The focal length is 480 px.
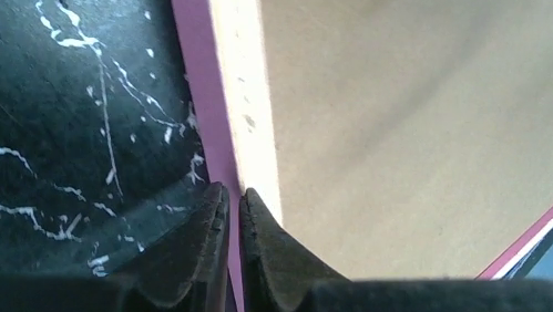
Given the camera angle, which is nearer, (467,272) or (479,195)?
(479,195)

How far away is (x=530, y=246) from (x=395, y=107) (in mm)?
285

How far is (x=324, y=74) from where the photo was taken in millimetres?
168

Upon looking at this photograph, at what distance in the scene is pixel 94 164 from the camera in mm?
134

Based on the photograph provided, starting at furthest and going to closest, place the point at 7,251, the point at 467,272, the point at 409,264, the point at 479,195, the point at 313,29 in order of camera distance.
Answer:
the point at 467,272 → the point at 479,195 → the point at 409,264 → the point at 313,29 → the point at 7,251

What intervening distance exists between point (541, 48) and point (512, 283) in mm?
289

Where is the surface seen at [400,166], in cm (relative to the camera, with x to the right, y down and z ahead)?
(5.8, 0.5, 23.3)

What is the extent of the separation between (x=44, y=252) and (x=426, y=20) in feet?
0.533

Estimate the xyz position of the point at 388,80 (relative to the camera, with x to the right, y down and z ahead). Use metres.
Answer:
(0.045, -0.031, 0.195)

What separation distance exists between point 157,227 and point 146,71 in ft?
0.184

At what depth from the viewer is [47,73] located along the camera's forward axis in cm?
11.4

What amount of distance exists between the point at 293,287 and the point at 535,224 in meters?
0.422

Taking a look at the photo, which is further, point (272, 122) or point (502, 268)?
point (502, 268)

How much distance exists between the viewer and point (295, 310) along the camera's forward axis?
0.137 feet

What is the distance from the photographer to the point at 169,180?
0.156 meters

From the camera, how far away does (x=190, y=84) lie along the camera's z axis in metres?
0.140

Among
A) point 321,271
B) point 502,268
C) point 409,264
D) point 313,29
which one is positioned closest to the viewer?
point 321,271

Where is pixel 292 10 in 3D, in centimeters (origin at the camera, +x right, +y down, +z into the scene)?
(0.5, -4.4, 14.4)

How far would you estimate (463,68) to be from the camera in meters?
0.231

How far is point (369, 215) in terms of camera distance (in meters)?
0.234

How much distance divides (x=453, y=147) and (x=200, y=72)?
173mm

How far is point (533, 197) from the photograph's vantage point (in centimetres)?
39.6

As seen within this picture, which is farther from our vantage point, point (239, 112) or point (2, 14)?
point (239, 112)
